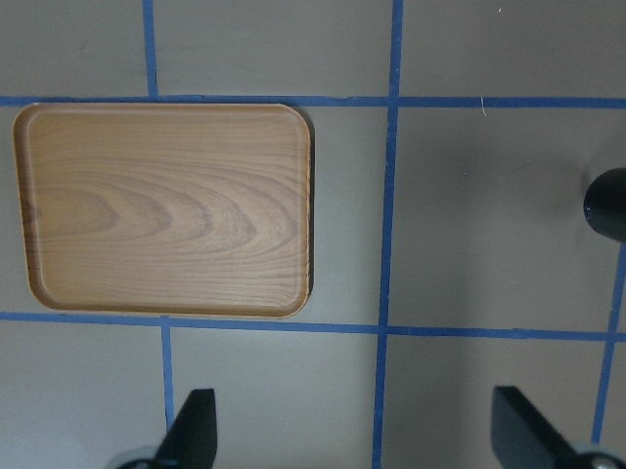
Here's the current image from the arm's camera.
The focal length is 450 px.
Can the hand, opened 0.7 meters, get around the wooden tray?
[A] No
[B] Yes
B
